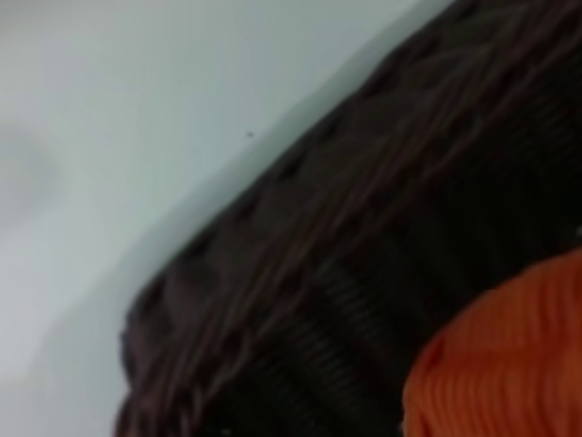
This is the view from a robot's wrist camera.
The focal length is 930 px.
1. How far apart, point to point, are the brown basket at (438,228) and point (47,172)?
Approx. 15.1 cm
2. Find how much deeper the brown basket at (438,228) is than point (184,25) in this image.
Approx. 6.3 cm
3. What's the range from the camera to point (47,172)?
Approx. 29.6 cm
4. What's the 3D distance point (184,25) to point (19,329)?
Approx. 11.2 cm
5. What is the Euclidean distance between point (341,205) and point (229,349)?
Approx. 4.9 cm
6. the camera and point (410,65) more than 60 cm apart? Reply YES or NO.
NO
